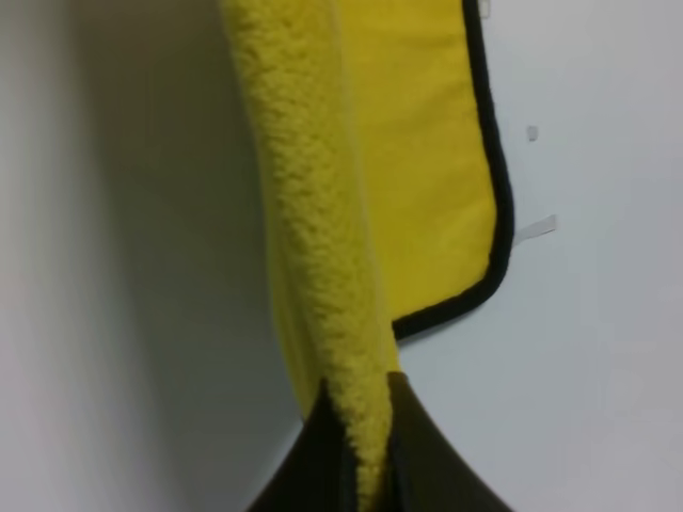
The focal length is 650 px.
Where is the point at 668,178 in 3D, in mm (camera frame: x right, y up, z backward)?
(172, 41, -348)

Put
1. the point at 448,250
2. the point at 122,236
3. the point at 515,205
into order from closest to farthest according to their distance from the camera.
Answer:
1. the point at 122,236
2. the point at 448,250
3. the point at 515,205

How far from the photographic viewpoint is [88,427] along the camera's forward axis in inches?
9.32

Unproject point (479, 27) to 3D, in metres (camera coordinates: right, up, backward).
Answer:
(0.060, 0.102, -0.290)

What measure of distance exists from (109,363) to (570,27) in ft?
0.863

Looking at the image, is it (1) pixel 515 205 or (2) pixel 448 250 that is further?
(1) pixel 515 205

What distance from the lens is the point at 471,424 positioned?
0.299 meters

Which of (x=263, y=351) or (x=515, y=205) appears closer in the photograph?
(x=263, y=351)

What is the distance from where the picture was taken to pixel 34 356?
0.756 ft

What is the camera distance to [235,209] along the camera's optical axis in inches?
10.04

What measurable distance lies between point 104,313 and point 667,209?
285 millimetres

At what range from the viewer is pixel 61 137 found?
0.234m

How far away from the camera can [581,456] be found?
324 millimetres

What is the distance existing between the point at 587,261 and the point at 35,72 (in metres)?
0.258

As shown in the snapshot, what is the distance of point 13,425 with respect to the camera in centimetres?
22.8

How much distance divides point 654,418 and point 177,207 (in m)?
0.266

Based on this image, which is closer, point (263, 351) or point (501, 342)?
point (263, 351)

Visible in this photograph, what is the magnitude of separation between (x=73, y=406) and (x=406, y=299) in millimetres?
131

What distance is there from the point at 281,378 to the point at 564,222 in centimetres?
16.0

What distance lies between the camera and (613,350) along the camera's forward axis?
13.10 inches

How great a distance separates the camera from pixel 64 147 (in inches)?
9.20

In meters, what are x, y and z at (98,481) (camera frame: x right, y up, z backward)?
(-0.089, -0.082, -0.238)

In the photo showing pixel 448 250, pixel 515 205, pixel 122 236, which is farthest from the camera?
pixel 515 205
